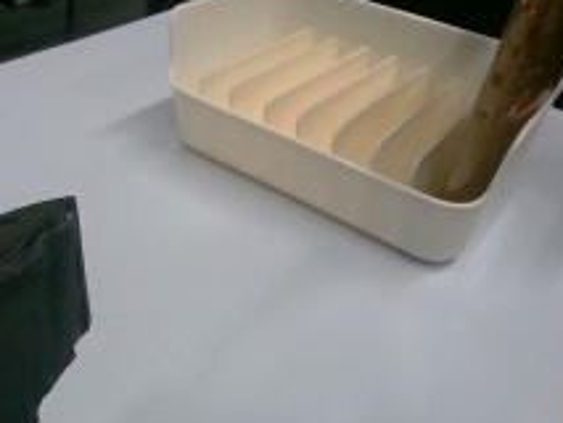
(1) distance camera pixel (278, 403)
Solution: I'd estimate 25.1 cm.
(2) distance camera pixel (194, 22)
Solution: I'd estimate 38.5 cm.
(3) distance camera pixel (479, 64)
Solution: I'd estimate 38.4 cm.
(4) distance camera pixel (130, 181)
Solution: I'd estimate 37.2 cm.
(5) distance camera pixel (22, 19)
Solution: I'd estimate 210.6 cm.
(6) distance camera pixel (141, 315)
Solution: I'd estimate 28.4 cm.
